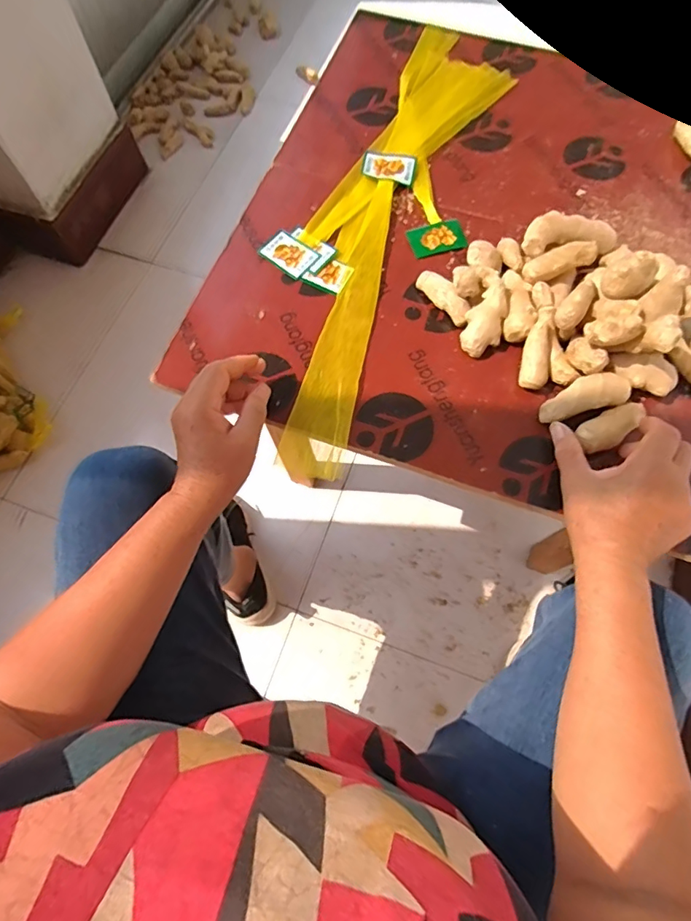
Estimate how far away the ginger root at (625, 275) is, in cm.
44.0
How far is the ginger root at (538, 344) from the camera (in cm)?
45.5
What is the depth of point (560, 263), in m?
0.47
